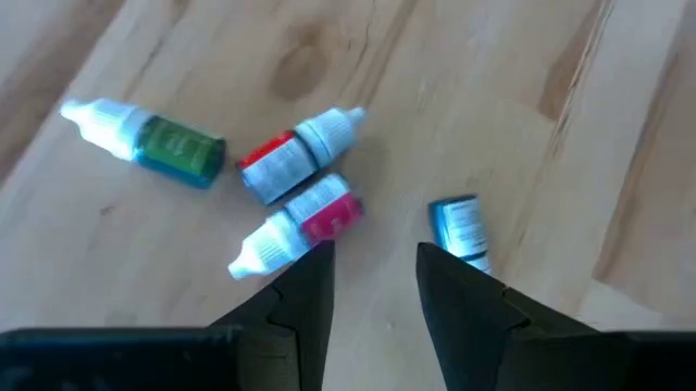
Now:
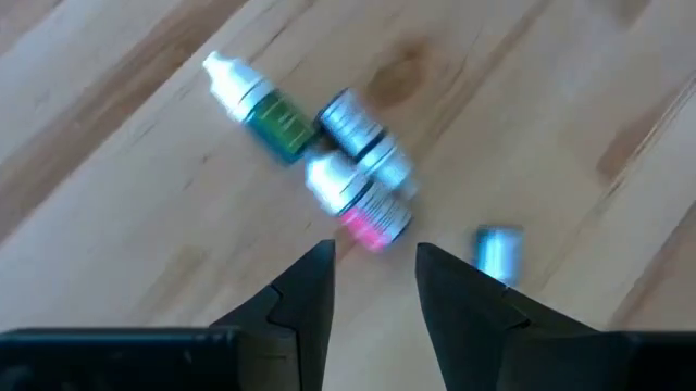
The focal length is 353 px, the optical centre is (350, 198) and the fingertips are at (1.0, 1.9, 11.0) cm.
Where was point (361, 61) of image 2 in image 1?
[256, 60]
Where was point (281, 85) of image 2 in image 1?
[166, 111]
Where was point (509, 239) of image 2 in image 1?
[467, 202]
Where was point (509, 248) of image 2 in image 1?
[469, 211]
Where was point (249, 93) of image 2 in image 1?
[123, 128]
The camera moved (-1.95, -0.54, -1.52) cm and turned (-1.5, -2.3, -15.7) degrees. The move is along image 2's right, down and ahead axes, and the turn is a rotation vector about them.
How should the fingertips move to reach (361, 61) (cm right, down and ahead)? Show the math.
Same point in image 1: (256, 60)
Lens distortion: small
Without the rotation = (256, 60) rotated by (1.5, 2.3, 15.7) degrees = (312, 32)
Shift in x = 312 - 361 = -49 px
Pixels from centre = 312 - 350 = -38 px
Depth = (focal length * move right - pixels from centre * move ahead) / shift = (353 * (-1.95) - (-38) * (-1.52)) / (-49) = (-688.35 - 57.76) / (-49) = -746.11 / (-49) = 15.2 cm
Right of the camera = (x - centre x) * depth / focal length = (361 - 350) * 15.2 / 353 = 0.5 cm
Down from the camera = (y - centre y) * depth / focal length = (61 - 198) * 15.2 / 353 = -5.9 cm
Offset = (right, down, depth) - fingertips = (0.5, -5.9, 15.2) - (1.0, 1.9, 11.0) = (-0.5, -7.8, 4.2) cm
Between the fingers? no
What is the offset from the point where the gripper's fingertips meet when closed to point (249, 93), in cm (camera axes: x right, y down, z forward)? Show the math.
Same point in image 1: (123, 128)
Lens distortion: small
Without the rotation = (123, 128) rotated by (1.5, 2.3, 15.7) degrees = (169, 64)
Shift in x = 169 - 249 = -80 px
Pixels from centre = 169 - 350 = -181 px
Depth = (focal length * move right - pixels from centre * move ahead) / shift = (353 * (-1.95) - (-181) * (-1.52)) / (-80) = (-688.35 - 275.12) / (-80) = -963.47 / (-80) = 12.0 cm
Right of the camera = (x - centre x) * depth / focal length = (249 - 350) * 12.0 / 353 = -3.4 cm
Down from the camera = (y - centre y) * depth / focal length = (93 - 198) * 12.0 / 353 = -3.6 cm
Offset = (right, down, depth) - fingertips = (-3.4, -3.6, 12.0) - (1.0, 1.9, 11.0) = (-4.4, -5.5, 1.0) cm
Between the fingers? no
